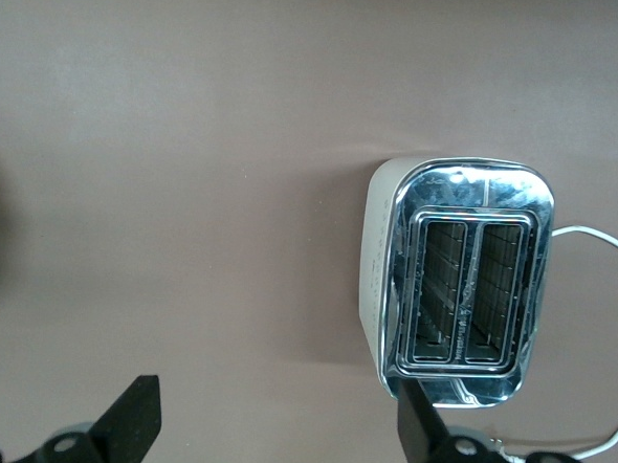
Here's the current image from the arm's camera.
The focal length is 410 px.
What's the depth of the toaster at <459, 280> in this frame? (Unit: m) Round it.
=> Roughly 0.38 m.
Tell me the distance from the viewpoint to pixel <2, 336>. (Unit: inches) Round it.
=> About 23 in.
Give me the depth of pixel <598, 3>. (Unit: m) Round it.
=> I'd say 0.50 m.
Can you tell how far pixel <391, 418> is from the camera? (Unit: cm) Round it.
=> Roughly 61 cm.
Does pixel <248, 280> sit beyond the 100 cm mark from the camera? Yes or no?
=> no
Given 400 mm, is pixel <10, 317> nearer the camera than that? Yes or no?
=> no
